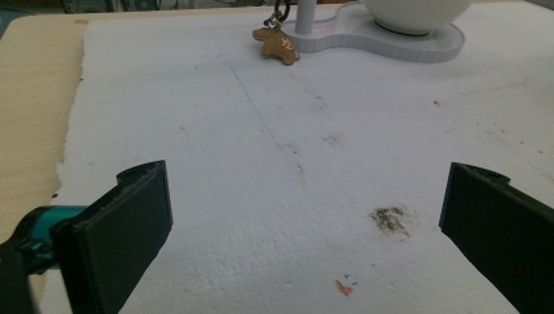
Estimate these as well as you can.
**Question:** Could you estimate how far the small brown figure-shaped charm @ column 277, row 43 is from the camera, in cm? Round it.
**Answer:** 30 cm

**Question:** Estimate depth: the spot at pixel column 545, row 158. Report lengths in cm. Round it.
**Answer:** 23 cm

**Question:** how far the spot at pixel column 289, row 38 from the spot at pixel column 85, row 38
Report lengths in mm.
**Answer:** 217 mm

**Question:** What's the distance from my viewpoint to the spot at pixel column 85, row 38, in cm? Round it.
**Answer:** 30 cm

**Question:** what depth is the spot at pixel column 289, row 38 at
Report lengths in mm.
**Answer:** 313 mm

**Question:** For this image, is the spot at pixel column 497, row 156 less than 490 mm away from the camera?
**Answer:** Yes

